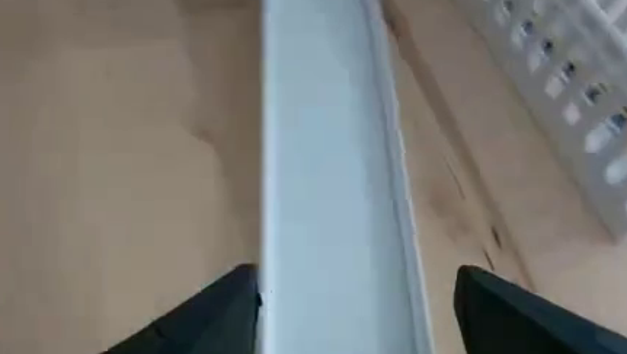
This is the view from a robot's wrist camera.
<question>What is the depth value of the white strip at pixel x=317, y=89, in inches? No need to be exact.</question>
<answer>7</answer>
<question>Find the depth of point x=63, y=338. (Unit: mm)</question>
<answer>131</answer>
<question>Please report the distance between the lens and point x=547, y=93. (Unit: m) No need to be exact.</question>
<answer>0.20</answer>
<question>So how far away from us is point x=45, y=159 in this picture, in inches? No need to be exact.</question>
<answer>6</answer>
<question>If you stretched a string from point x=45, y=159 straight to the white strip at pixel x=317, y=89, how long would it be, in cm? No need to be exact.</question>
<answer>10</answer>
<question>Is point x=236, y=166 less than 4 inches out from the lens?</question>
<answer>no</answer>
